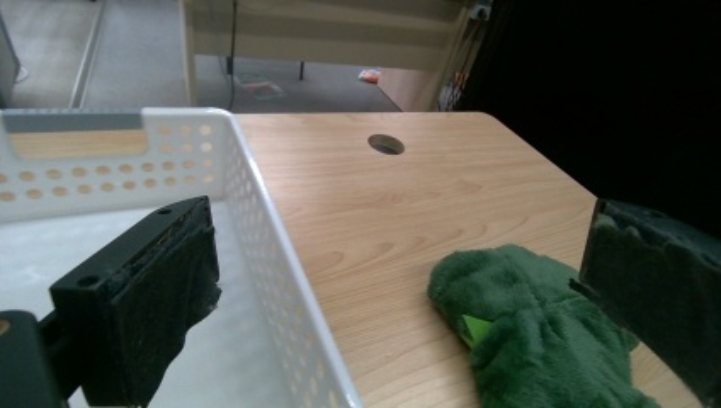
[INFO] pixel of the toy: (545, 332)
